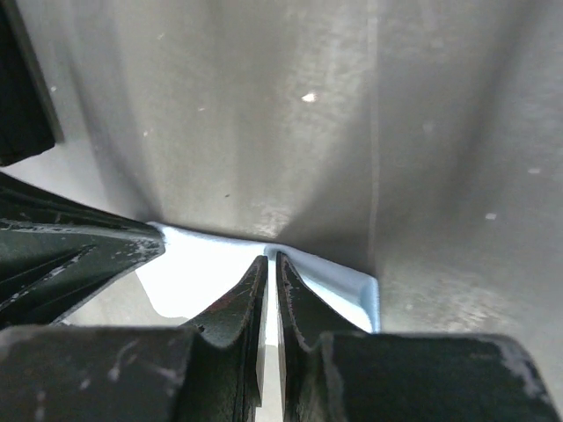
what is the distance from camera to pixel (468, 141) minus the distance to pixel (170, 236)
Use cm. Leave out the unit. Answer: -9.2
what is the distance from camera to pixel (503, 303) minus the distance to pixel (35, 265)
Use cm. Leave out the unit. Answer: -3.5
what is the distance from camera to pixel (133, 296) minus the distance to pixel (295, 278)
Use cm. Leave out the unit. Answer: 14.1
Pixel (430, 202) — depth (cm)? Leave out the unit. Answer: 10.5
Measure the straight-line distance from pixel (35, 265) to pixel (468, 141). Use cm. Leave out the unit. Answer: 16.8
